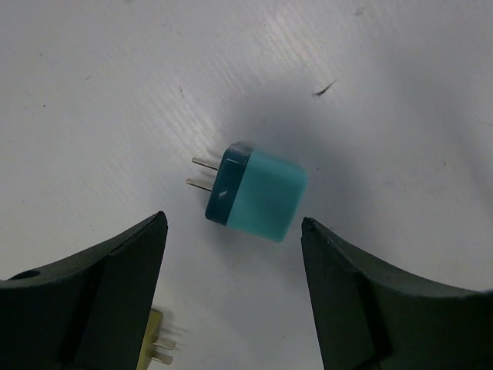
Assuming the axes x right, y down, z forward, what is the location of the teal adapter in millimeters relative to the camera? (6, 1, 152)
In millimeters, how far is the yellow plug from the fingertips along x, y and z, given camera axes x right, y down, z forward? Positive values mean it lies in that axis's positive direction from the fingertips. (-59, 89, 56)
